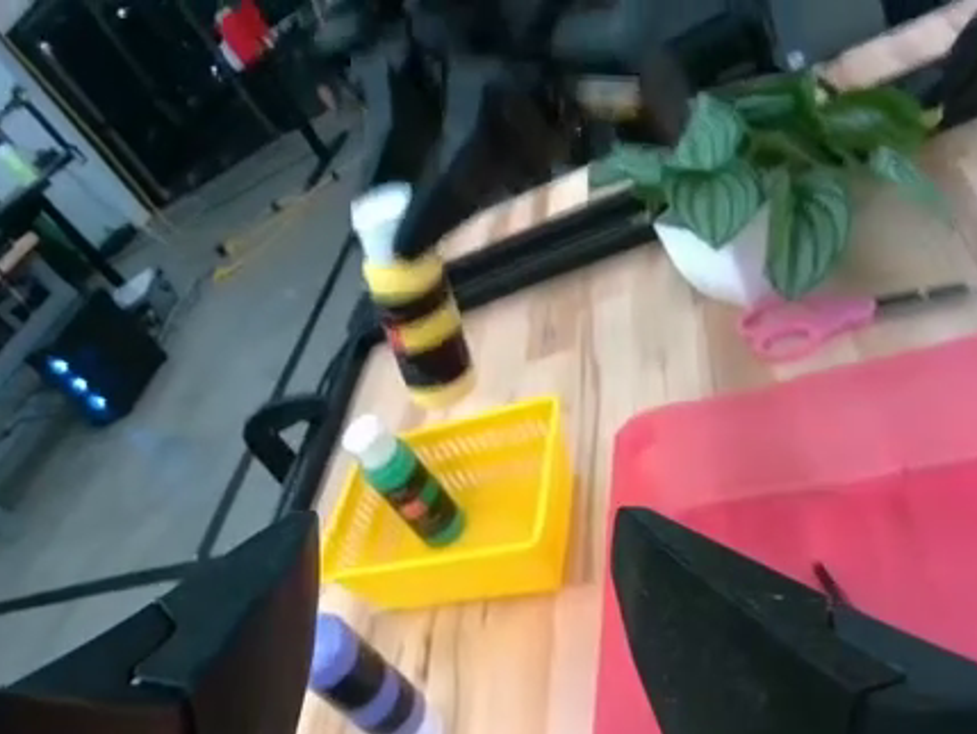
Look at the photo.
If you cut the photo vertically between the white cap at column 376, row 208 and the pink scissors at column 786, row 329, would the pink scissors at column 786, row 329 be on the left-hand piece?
No.

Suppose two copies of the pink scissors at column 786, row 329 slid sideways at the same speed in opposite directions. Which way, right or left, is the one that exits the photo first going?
Right.

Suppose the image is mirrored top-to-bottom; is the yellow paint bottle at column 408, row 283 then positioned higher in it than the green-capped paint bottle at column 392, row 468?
No.

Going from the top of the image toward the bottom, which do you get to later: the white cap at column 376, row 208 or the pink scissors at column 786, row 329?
The pink scissors.

